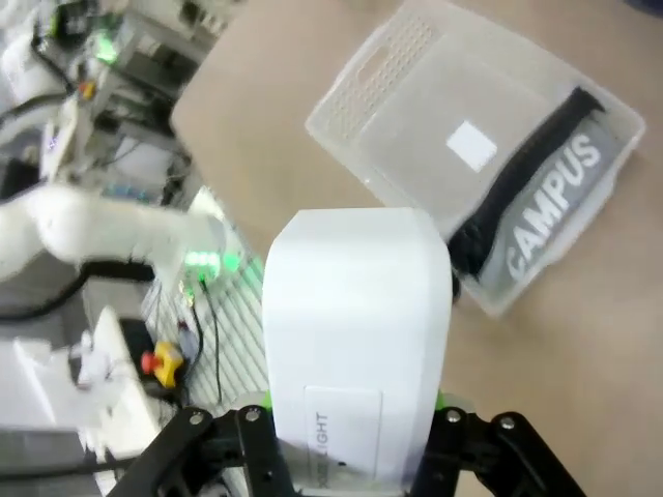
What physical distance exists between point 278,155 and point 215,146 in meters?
0.163

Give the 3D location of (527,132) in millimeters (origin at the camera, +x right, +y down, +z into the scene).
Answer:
(196, -124, 315)

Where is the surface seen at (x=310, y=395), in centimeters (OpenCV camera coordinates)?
(-0.4, 3.3, 8.8)

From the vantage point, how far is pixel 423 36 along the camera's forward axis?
36.5 centimetres

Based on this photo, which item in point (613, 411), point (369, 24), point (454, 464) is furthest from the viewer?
point (369, 24)

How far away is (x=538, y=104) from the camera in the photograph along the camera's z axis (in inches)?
12.10

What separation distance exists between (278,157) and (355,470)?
460mm

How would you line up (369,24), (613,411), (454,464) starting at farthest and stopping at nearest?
1. (369,24)
2. (613,411)
3. (454,464)

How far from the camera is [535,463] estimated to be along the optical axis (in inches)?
2.97

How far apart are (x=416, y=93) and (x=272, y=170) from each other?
0.220 m

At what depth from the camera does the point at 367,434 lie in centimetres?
9.1

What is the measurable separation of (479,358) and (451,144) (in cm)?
22.1

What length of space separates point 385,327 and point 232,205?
1.691 feet

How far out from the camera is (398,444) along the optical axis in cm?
9.2

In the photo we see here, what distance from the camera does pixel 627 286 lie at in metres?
0.248

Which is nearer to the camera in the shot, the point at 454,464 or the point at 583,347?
the point at 454,464

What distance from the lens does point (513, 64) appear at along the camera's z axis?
312 mm

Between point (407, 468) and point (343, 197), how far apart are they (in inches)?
14.31

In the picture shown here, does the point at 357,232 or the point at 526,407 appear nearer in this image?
the point at 357,232

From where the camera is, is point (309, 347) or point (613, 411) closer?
point (309, 347)

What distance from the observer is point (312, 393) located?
0.088 meters

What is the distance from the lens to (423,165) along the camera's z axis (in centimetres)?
39.0

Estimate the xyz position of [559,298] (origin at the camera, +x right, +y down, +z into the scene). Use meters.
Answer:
(0.210, 0.034, 0.292)
